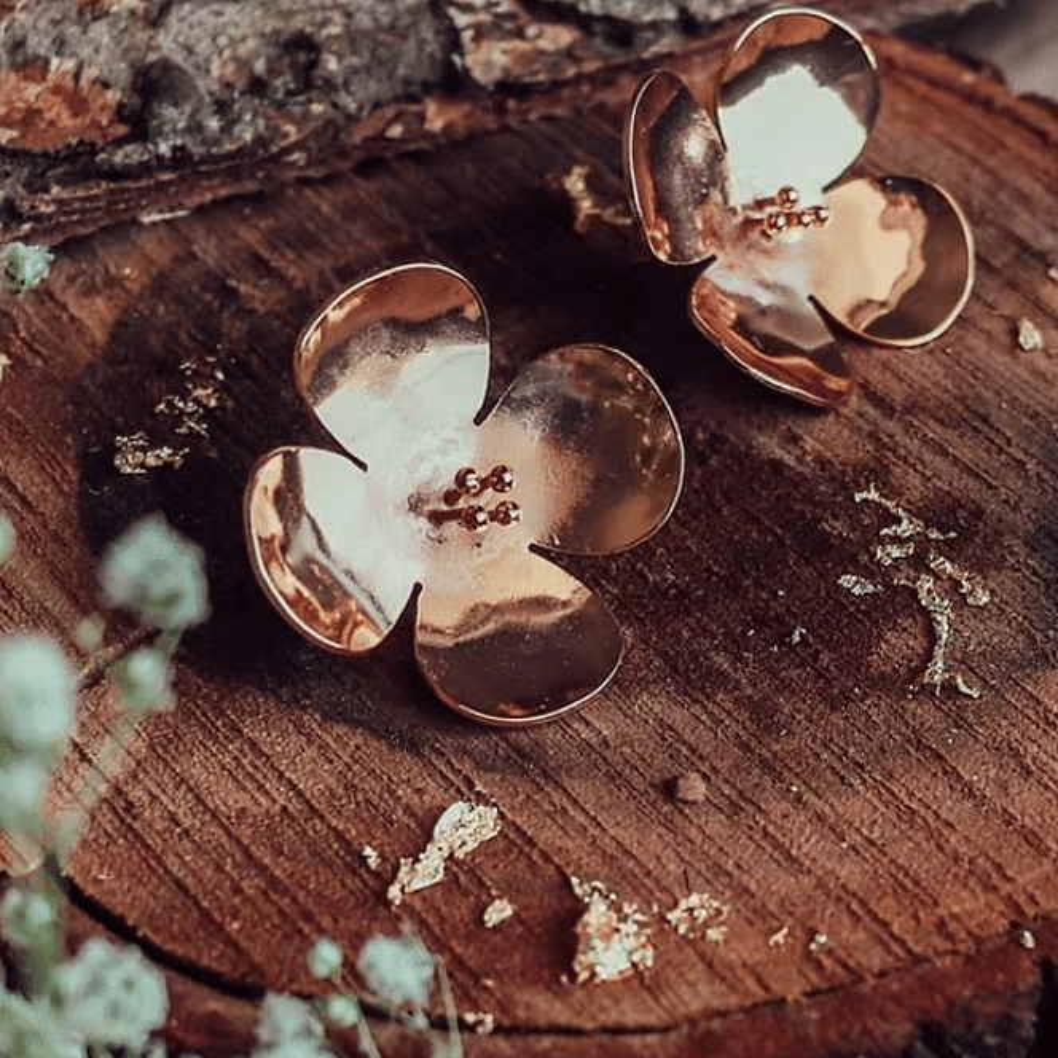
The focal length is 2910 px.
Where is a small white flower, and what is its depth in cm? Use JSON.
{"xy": [156, 576], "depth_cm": 22.5}
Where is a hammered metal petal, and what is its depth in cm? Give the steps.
Location: (587, 450)
Edges: (545, 354), (630, 547)
Apparent size = √((630 - 545)² + (547 - 354)²) = 211 px
Real size ≈ 1.7 cm
Depth = focal length × real size / apparent size = 2910 × 1.7 / 211 = 23.4 cm
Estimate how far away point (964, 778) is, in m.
0.22
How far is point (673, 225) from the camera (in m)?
0.25
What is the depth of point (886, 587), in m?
0.23
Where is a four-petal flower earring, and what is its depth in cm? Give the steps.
Location: (461, 497)
Edges: (324, 309), (598, 689)
Apparent size = √((598 - 324)² + (689 - 309)²) = 468 px
Real size ≈ 3.7 cm
Depth = focal length × real size / apparent size = 2910 × 3.7 / 468 = 23.0 cm
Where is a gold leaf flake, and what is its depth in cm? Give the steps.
Location: (445, 846)
Edges: (387, 899), (494, 805)
Apparent size = √((494 - 387)² + (899 - 805)²) = 142 px
Real size ≈ 1.1 cm
Depth = focal length × real size / apparent size = 2910 × 1.1 / 142 = 22.5 cm
